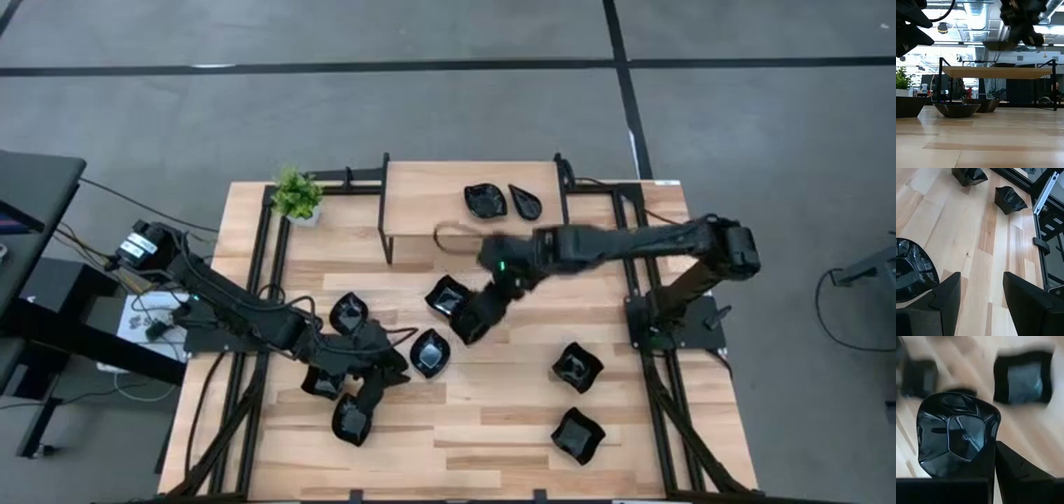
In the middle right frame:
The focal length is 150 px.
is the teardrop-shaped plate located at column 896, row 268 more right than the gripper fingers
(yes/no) no
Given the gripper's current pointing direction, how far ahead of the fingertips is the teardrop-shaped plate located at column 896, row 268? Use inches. 3.1
